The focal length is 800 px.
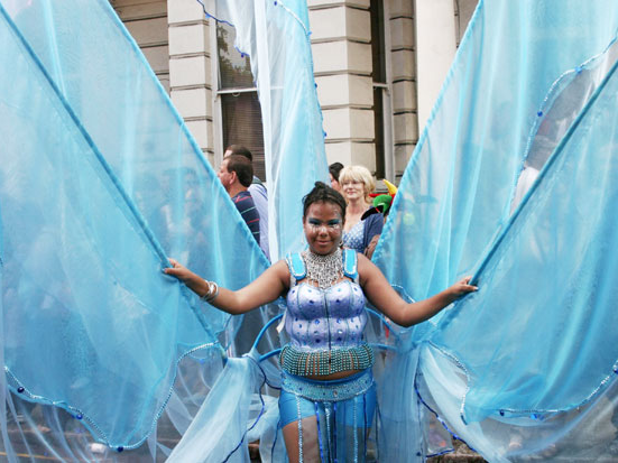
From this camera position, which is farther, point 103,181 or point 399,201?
point 399,201

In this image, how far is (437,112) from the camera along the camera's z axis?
3.77 meters

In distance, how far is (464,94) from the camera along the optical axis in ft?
11.9

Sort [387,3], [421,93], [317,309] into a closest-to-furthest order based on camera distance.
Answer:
[317,309] < [421,93] < [387,3]

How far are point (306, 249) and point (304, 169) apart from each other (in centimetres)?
54

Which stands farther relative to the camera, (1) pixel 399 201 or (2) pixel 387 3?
(2) pixel 387 3

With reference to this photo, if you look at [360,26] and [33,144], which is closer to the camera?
[33,144]

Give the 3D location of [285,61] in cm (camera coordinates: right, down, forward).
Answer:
(-13, -91, 423)

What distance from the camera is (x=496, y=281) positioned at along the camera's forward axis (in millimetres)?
3197

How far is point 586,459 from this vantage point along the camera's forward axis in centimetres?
305

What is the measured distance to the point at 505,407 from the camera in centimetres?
317

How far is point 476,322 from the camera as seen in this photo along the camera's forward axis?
129 inches

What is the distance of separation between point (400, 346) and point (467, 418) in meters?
0.58

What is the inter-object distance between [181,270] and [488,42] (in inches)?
66.8

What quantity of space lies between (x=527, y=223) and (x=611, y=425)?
822mm

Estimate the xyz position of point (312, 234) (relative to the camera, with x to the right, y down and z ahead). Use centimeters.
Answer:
(1, 1, 346)

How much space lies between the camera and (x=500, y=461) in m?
3.22

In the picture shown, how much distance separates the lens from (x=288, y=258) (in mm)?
3527

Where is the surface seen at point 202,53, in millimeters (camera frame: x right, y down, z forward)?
(-1350, -2260, 10101)

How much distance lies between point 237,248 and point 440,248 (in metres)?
0.98

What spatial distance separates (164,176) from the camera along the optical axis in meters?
3.57

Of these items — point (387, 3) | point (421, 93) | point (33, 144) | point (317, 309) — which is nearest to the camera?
point (33, 144)

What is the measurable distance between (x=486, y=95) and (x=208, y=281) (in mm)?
1484
